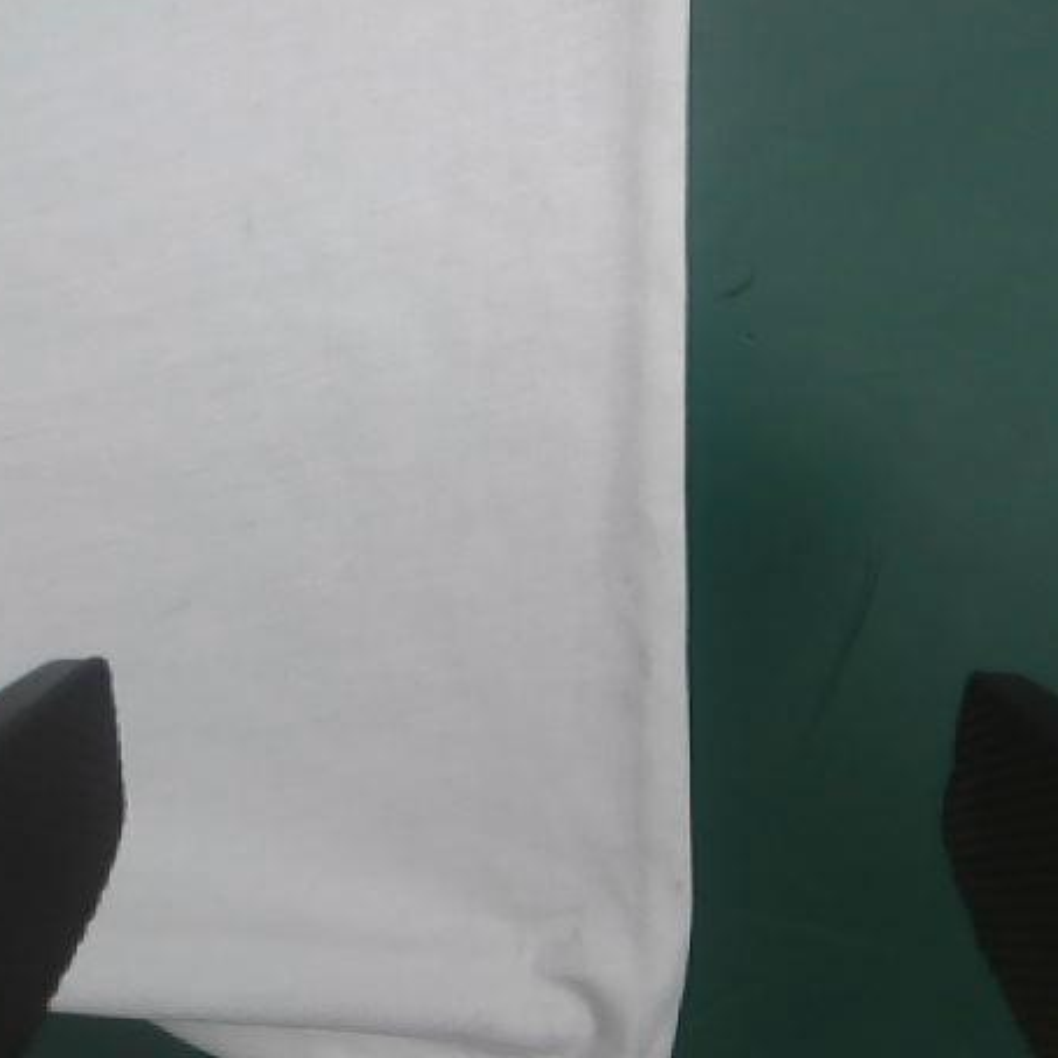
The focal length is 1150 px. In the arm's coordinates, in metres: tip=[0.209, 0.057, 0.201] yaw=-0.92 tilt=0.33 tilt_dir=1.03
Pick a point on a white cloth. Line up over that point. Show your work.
White cloth: pixel (234, 278)
Going straight down, the gripper lands at: (605, 560)
Gap right in the picture ≈ -0.082 m
Gap up in the picture ≈ 0.060 m
Picture right, in the arm's axes = (cos(yaw), sin(yaw)) = (cos(-0.92), sin(-0.92)) = (0.606, -0.796)
Picture up, in the arm's axes = (-sin(yaw), cos(yaw)) = (0.796, 0.606)
Move = gap right * picture right + gap up * picture up = -0.082 * (0.606, -0.796) + 0.060 * (0.796, 0.606) = (-0.002, 0.102) m
New position = tip + move = (0.209, 0.057) + (-0.002, 0.102) = (0.207, 0.159) m
Distance to move = sqrt((-0.002)^2 + 0.102^2) = 0.102 m
Lined up before moving (within 0.02 m)? 0.102 >= 0.02, so no
